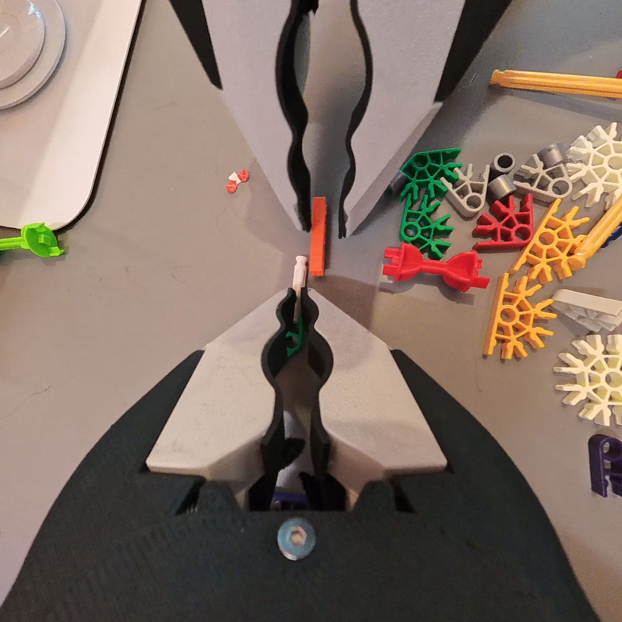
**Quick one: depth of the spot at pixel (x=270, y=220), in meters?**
The camera is 0.167 m from the spot at pixel (x=270, y=220).

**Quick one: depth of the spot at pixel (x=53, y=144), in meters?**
The camera is 0.187 m from the spot at pixel (x=53, y=144).

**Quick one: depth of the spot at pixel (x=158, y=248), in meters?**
The camera is 0.172 m from the spot at pixel (x=158, y=248).

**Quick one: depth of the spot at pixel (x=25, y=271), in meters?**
The camera is 0.181 m from the spot at pixel (x=25, y=271).

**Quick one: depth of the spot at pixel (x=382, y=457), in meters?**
The camera is 0.064 m from the spot at pixel (x=382, y=457).

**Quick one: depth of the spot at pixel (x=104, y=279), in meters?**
The camera is 0.174 m from the spot at pixel (x=104, y=279).

